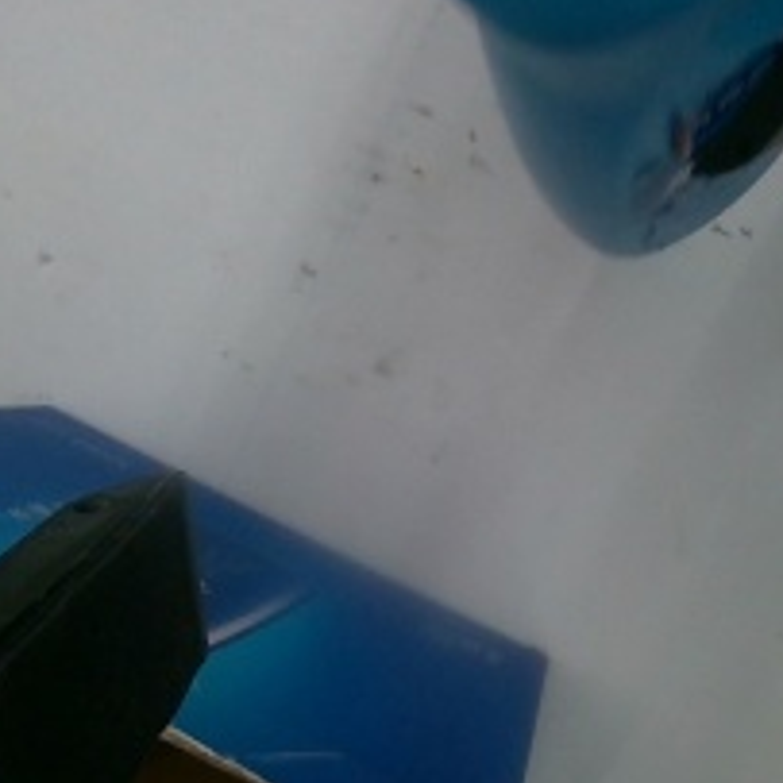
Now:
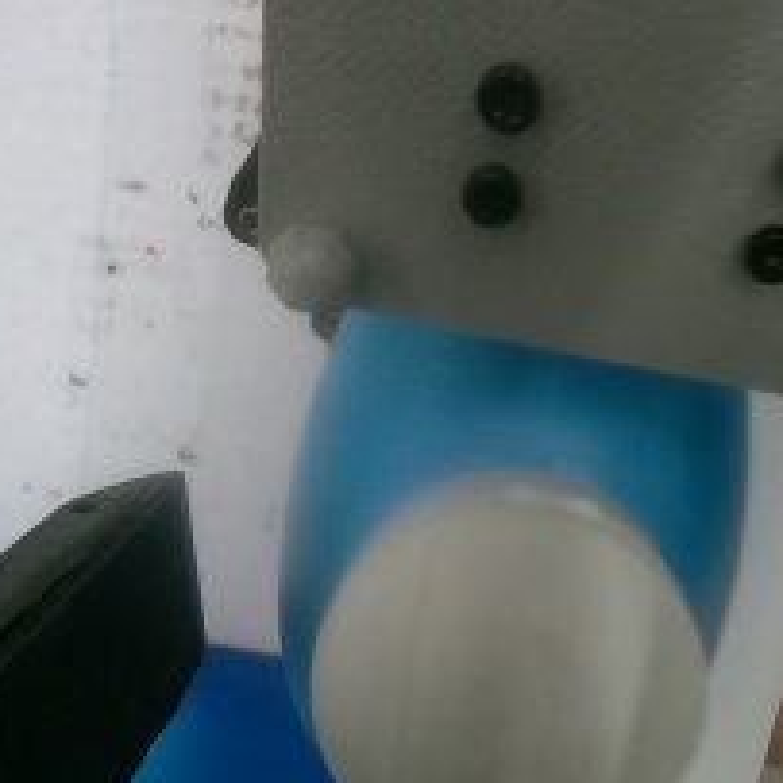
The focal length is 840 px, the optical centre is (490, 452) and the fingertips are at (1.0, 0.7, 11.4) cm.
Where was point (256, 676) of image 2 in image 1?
[388, 608]
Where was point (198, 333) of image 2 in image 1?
[434, 259]
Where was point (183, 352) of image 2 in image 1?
[414, 273]
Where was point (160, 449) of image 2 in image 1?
[359, 355]
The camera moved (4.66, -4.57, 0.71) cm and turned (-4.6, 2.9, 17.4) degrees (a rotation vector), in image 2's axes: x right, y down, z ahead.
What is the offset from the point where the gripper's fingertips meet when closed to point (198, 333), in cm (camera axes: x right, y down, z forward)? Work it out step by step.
Same point in image 1: (434, 259)
Lens distortion: small
With the camera's turn undone = (434, 259) rotated by (4.6, -2.9, -17.4) degrees = (323, 219)
Shift in x = 323 − 198 = 125 px
Pixels from centre = 323 − 490 = -167 px
Depth = (focal length × move right − pixels from centre × move ahead) ÷ shift = (840 × 4.66 − (-167) × 0.71) ÷ 125 = (3914.4 − (-118.57)) ÷ 125 = 4032.97 ÷ 125 = 32.3 cm
Right of the camera = (x − centre x) × depth ÷ focal length = (198 − 490) × 32.3 ÷ 840 = -11.2 cm
Down from the camera = (y − centre y) × depth ÷ focal length = (333 − 452) × 32.3 ÷ 840 = -4.6 cm
Offset = (right, down, depth) − fingertips = (-11.2, -4.6, 32.3) − (1.0, 0.7, 11.4) = (-12.2, -5.3, 20.9) cm
Between the fingers? no
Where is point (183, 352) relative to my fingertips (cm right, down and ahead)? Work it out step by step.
Same point in image 1: (414, 273)
Lens distortion: small
With the camera's turn undone = (414, 273) rotated by (4.6, -2.9, -17.4) degrees = (308, 239)
Shift in x = 308 − 183 = 125 px
Pixels from centre = 308 − 490 = -182 px
Depth = (focal length × move right − pixels from centre × move ahead) ÷ shift = (840 × 4.66 − (-182) × 0.71) ÷ 125 = (3914.4 − (-129.22)) ÷ 125 = 4043.62 ÷ 125 = 32.3 cm
Right of the camera = (x − centre x) × depth ÷ focal length = (183 − 490) × 32.3 ÷ 840 = -11.8 cm
Down from the camera = (y − centre y) × depth ÷ focal length = (352 − 452) × 32.3 ÷ 840 = -3.8 cm
Offset = (right, down, depth) − fingertips = (-11.8, -3.8, 32.3) − (1.0, 0.7, 11.4) = (-12.8, -4.5, 20.9) cm
Between the fingers? no
